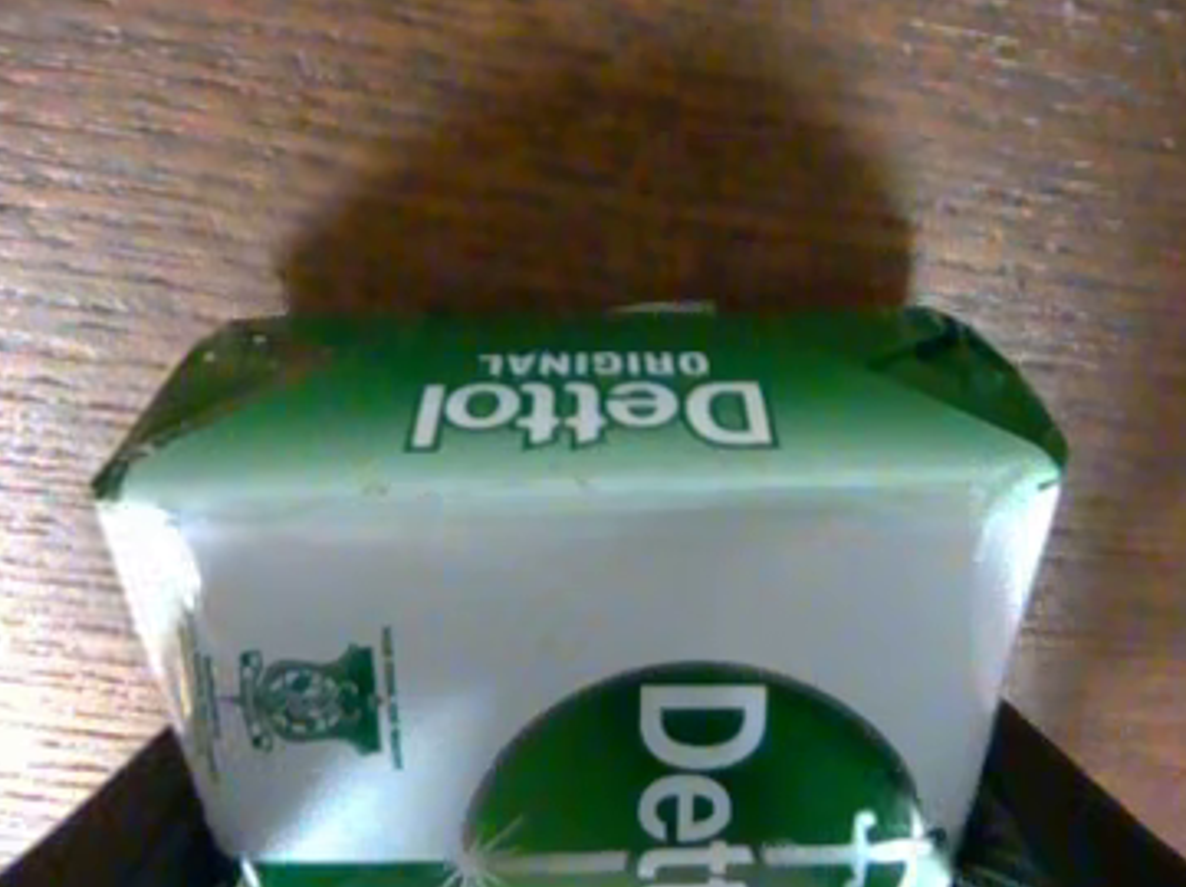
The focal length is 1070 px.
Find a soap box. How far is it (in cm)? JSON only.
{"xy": [586, 540], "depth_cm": 5.7}
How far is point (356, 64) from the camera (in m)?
0.074
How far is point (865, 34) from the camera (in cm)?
7.4
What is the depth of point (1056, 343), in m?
0.084
